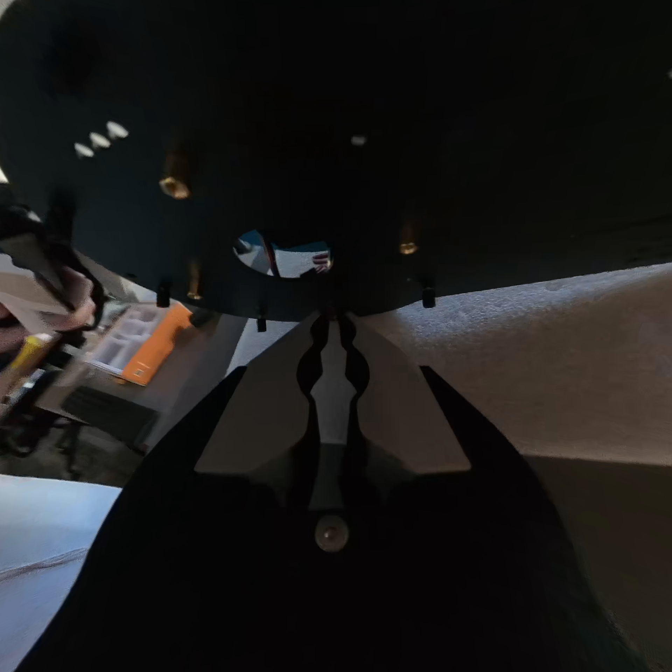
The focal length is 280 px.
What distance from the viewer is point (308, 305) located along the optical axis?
163 millimetres

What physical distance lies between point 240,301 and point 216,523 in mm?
122

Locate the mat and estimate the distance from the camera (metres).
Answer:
[509,345], 0.130 metres

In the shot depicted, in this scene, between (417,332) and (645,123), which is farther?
(417,332)

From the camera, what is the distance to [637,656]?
74 mm

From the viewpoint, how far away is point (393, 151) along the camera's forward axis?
6.8 cm

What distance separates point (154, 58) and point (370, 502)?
148 millimetres

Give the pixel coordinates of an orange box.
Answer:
(156, 349)

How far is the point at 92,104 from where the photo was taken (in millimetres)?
59

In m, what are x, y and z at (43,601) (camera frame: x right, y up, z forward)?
(-0.159, -0.145, 0.153)

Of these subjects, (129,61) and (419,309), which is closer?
(129,61)

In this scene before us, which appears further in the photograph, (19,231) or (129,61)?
(19,231)

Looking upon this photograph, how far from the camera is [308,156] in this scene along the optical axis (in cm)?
7.0

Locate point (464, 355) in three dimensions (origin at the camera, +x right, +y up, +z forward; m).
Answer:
(0.062, -0.010, 0.137)

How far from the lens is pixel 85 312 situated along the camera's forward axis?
0.242 meters

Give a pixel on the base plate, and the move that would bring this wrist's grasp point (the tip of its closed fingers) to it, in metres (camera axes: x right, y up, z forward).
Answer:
(327,145), offset (0.000, 0.032, -0.086)

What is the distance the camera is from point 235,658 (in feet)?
0.124

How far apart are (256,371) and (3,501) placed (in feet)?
0.778

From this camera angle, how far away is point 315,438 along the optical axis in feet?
0.264

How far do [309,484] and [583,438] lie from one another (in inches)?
4.45
